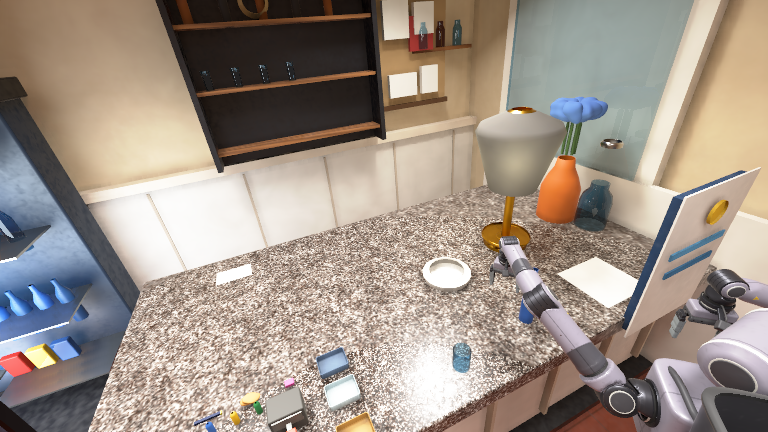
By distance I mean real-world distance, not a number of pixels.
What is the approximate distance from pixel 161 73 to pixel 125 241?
4.208 feet

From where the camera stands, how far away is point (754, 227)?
1453 mm

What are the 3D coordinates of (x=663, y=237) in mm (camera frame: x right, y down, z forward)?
(1048, 81, 1166)

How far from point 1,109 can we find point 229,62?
1178mm

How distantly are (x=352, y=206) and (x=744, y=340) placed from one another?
8.704 ft

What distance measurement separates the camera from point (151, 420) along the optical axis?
3.820 feet

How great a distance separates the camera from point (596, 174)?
2.076 m

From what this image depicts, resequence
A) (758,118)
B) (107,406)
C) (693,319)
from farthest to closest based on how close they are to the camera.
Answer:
(758,118)
(107,406)
(693,319)

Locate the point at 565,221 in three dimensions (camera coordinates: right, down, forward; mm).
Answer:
(1216, 37, 2083)

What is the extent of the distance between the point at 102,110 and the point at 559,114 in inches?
114.89

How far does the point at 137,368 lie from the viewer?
1368 millimetres

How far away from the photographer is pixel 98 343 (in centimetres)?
227.4

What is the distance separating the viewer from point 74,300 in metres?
1.990

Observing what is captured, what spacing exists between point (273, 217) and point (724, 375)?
274.3 cm

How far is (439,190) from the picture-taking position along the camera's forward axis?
3420 mm

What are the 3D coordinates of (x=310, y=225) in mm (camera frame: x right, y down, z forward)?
(-700, 91, 2962)

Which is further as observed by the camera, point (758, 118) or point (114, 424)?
point (758, 118)

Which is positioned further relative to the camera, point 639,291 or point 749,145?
point 749,145

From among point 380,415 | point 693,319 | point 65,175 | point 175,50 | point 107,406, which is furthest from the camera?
point 65,175

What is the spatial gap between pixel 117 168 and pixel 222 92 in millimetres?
1012

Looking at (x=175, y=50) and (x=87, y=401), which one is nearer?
(x=175, y=50)

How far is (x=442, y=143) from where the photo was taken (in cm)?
317.6

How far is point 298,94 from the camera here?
2.346 m
